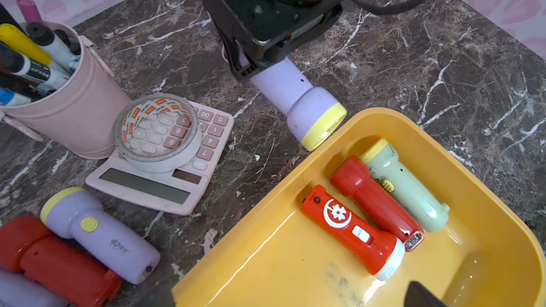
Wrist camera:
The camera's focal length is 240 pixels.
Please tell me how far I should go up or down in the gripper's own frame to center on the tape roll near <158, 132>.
Down 2.3 cm

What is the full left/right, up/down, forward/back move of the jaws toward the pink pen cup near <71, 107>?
Left 20.6 cm, up 2.4 cm, forward 16.1 cm

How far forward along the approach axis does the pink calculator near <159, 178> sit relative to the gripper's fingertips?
17.4 cm

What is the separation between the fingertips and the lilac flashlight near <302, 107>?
13.3 cm

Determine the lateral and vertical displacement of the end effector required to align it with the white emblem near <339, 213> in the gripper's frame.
Right 5.6 cm, down 8.9 cm

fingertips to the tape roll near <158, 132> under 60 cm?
Yes

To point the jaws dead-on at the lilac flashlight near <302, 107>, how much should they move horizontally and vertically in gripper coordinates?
Right 1.0 cm, up 3.3 cm

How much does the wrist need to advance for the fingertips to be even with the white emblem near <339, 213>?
15.3 cm

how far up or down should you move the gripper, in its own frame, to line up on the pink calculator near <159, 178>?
Down 5.8 cm

